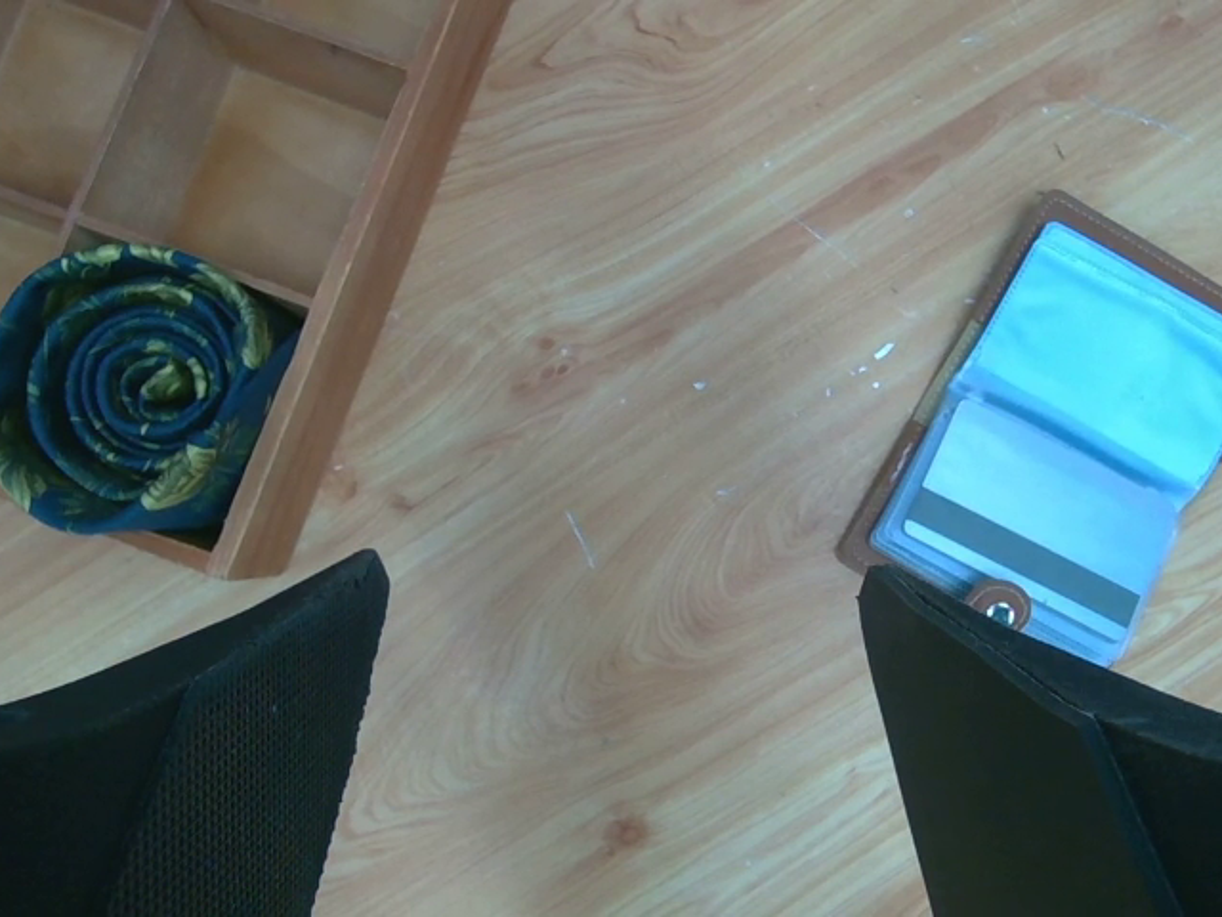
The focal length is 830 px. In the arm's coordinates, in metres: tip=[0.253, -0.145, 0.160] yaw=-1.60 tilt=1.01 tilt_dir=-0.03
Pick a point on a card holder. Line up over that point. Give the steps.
Card holder: at (1066, 444)
Where the gripper would land: (625, 573)
Gap right in the picture ≈ 0.156 m
Gap up in the picture ≈ 0.049 m
Picture right, in the arm's axes = (cos(yaw), sin(yaw)) = (cos(-1.60), sin(-1.60)) = (-0.029, -1.000)
Picture up, in the arm's axes = (-sin(yaw), cos(yaw)) = (1.000, -0.029)
Move = gap right × picture right + gap up × picture up = 0.156 × (-0.029, -1.000) + 0.049 × (1.000, -0.029) = (0.044, -0.157) m
New position = tip + move = (0.253, -0.145) + (0.044, -0.157) = (0.297, -0.302) m
Length of the move = √(0.044² + (-0.157)²) = 0.163 m
Lined up before moving (within 0.02 m)? 0.163 ≥ 0.02, so no
